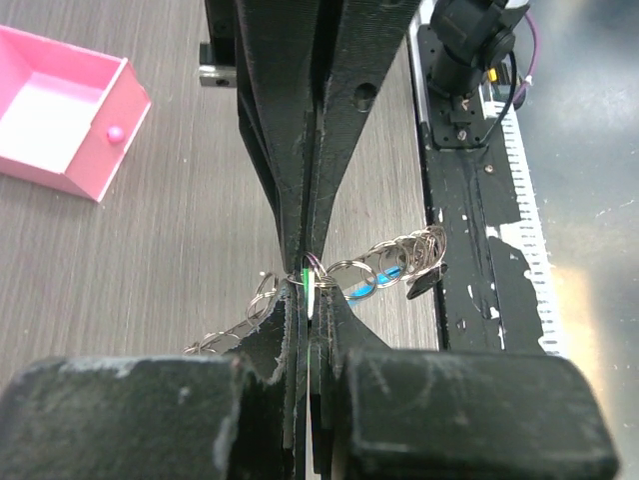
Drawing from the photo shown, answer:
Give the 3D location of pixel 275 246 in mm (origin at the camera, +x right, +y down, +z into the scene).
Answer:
(-51, 5, 446)

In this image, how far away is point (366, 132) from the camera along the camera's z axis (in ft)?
1.635

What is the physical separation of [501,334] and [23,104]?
0.636 m

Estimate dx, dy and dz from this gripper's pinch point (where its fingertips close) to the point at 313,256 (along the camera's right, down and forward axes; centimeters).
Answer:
(0.0, -1.2, 1.2)

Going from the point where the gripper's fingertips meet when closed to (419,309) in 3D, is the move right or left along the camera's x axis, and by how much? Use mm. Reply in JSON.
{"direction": "right", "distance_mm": 112}

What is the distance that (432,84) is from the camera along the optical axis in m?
0.509

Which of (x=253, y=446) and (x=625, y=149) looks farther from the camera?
(x=625, y=149)

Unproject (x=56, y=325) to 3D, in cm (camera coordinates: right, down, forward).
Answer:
(-27.9, 8.8, 41.0)

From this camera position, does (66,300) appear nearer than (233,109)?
Yes

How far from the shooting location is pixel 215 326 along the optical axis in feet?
1.363

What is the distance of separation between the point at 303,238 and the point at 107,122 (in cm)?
37.7

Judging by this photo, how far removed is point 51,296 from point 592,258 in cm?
61.0

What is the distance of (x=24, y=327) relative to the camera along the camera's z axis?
409 mm

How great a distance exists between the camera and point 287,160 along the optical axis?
13.9 centimetres

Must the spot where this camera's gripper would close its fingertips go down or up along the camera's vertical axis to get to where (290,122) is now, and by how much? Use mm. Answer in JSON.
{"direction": "up", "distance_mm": 58}

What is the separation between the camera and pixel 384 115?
508 millimetres

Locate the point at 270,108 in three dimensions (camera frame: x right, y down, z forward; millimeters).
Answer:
(-16, -43, 127)

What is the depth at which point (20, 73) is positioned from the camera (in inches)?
19.14

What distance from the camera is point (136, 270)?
43.2 centimetres

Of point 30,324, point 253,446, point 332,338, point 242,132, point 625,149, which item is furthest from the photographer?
point 625,149

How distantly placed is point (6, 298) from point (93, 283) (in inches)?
3.59

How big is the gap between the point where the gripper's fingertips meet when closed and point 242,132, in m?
0.083

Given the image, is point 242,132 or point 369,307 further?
point 369,307

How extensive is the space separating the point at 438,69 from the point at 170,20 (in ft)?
1.237

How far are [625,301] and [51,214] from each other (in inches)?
26.08

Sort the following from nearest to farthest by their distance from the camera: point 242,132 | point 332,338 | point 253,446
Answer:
point 253,446
point 332,338
point 242,132

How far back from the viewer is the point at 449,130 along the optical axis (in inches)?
19.43
